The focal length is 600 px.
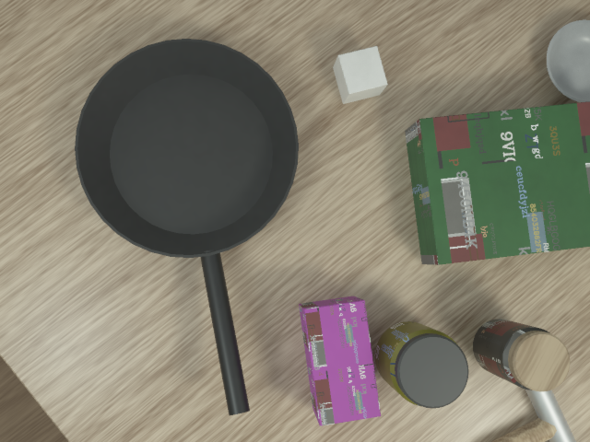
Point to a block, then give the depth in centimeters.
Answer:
[359,75], 66.5 centimeters

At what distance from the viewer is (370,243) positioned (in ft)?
2.300

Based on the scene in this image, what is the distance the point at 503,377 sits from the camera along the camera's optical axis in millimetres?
632

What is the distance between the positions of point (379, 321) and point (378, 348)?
1.33 inches

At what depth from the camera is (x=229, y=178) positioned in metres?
0.689

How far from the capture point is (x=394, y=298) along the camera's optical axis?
2.294ft

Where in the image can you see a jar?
(421, 364)

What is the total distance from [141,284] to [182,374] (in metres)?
0.111

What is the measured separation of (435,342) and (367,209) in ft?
0.590

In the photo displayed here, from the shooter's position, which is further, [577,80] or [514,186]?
[577,80]

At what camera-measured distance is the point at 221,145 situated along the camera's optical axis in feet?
2.267

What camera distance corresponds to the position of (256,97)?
2.257 feet

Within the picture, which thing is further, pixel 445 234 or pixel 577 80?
pixel 577 80

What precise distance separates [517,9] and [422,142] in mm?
235

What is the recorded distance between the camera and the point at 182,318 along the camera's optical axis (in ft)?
2.231

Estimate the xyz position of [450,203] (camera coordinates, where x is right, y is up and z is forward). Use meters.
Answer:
(0.168, 0.018, 0.645)

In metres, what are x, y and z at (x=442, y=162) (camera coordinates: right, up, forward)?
(0.159, 0.063, 0.647)

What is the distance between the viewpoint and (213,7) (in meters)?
0.704

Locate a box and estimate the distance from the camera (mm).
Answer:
(339, 360), 621 mm

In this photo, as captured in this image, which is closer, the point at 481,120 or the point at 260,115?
the point at 481,120
